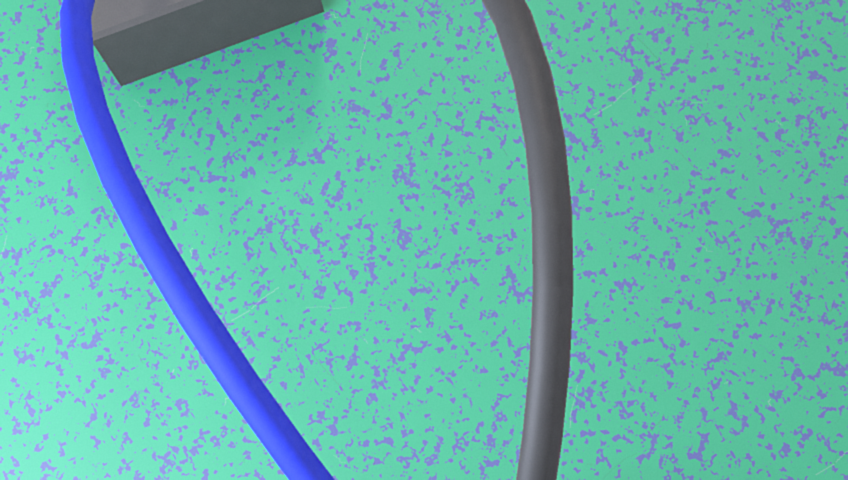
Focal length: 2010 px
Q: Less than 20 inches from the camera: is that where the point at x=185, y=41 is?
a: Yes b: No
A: b
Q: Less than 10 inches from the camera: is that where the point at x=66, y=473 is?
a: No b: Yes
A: a
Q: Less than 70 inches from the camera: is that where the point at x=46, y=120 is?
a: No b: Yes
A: b
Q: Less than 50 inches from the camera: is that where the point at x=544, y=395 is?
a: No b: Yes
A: b
